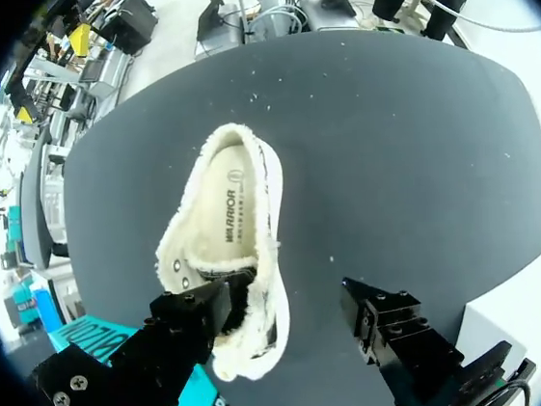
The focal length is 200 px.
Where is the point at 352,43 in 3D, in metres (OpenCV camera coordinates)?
(0.103, -0.214, 0.193)

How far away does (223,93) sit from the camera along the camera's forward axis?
0.740ft

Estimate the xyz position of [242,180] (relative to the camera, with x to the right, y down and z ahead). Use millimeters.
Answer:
(-27, -21, 192)

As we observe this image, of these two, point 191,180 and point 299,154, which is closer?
point 191,180

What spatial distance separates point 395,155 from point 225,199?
18.2 cm

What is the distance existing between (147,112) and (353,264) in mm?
354

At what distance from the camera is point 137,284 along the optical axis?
0.253m

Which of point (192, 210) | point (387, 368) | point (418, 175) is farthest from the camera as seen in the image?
point (418, 175)

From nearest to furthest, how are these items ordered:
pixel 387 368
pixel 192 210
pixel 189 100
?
pixel 387 368
pixel 192 210
pixel 189 100

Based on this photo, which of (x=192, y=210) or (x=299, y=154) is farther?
(x=299, y=154)

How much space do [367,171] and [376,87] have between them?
0.107 metres

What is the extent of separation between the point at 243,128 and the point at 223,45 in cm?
87.6

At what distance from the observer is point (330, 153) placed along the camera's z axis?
199 mm

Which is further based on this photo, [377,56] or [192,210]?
[377,56]

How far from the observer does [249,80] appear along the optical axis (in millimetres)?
219

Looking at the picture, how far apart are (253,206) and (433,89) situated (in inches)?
10.82

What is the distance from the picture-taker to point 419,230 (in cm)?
17.8

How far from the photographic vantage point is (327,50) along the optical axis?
200 mm

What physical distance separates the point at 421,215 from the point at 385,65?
0.192 m

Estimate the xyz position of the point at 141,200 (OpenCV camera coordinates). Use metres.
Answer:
(-0.185, -0.006, 0.249)

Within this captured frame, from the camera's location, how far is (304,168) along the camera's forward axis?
0.672 ft

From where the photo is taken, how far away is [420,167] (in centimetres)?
17.8

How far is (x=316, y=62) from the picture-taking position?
0.664 ft
